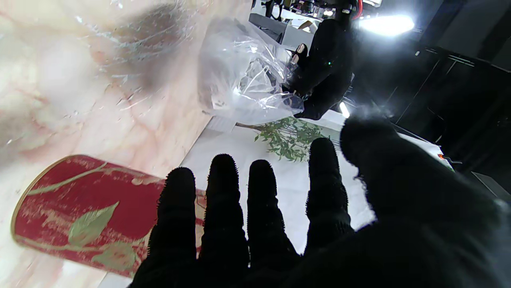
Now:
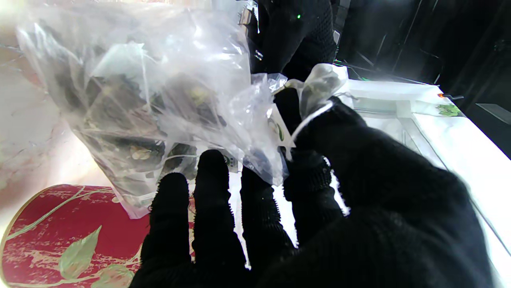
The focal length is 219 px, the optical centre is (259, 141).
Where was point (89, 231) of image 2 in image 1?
[106, 204]
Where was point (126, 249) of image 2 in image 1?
[136, 229]
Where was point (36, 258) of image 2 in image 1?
[50, 218]
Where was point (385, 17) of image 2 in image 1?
[401, 71]
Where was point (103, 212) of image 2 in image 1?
[122, 190]
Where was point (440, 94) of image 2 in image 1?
[440, 155]
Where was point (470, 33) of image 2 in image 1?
[477, 105]
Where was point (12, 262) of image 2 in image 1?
[27, 216]
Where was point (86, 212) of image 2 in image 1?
[107, 186]
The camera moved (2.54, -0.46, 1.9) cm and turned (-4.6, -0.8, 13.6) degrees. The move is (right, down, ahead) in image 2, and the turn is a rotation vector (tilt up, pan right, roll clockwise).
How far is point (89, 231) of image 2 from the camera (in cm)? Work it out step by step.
In image 1: (106, 204)
Lens distortion: small
With the camera's turn undone = (106, 204) rotated by (4.6, 0.8, -13.6) degrees = (131, 217)
Shift in x = 131 - 89 = 42 px
Pixels from centre = 131 - 259 = -128 px
Depth = (focal length * move right - pixels from centre * move ahead) / shift = (219 * 2.54 - (-128) * 1.9) / 42 = (556.26 - (-243.2)) / 42 = 799.46 / 42 = 19.0 cm
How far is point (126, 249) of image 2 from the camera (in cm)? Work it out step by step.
In image 1: (136, 229)
Lens distortion: small
With the camera's turn undone = (136, 229) rotated by (4.6, 0.8, -13.6) degrees = (165, 234)
Shift in x = 165 - 126 = 39 px
Pixels from centre = 165 - 259 = -94 px
Depth = (focal length * move right - pixels from centre * move ahead) / shift = (219 * 2.54 - (-94) * 1.9) / 39 = (556.26 - (-178.6)) / 39 = 734.86 / 39 = 18.8 cm
